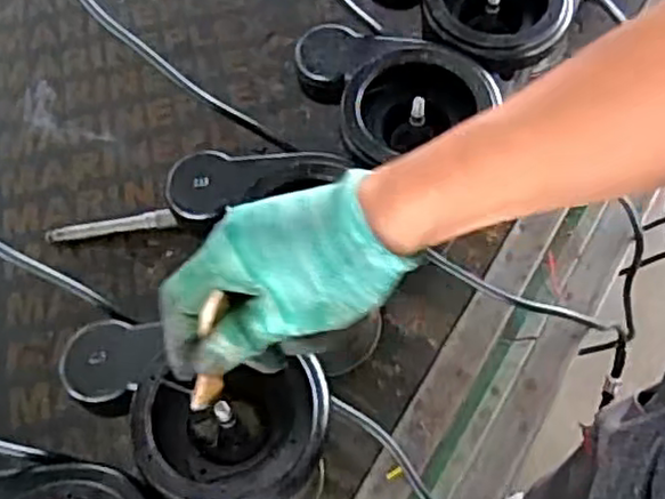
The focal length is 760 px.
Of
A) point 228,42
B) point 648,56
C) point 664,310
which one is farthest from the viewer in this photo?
point 664,310

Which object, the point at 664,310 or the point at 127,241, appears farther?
the point at 664,310

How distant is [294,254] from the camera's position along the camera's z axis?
0.374 m

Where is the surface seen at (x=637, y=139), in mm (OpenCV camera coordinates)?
(158, -57, 386)

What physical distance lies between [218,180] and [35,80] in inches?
15.51

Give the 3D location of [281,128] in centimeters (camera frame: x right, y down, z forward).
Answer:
(-5.1, -12.0, 75.4)

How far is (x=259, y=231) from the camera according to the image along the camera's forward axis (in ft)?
1.243

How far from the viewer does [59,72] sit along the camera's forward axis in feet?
2.690

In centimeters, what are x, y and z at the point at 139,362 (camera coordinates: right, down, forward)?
(-11.8, 6.9, 47.3)

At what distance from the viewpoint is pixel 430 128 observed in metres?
0.577

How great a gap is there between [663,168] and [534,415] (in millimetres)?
280

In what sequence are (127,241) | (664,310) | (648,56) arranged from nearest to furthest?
1. (648,56)
2. (127,241)
3. (664,310)

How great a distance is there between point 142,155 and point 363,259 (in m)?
0.439

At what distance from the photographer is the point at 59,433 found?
2.101 feet

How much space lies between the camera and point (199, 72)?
76.9 cm

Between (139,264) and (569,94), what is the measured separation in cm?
44.5

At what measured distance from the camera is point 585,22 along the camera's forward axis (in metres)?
0.802

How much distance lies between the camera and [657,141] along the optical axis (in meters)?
0.387

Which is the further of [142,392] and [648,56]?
[142,392]

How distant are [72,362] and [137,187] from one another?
0.939 ft

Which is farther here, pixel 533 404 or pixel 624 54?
pixel 533 404

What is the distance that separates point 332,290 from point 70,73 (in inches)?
22.06

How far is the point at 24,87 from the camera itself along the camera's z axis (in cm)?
80.6
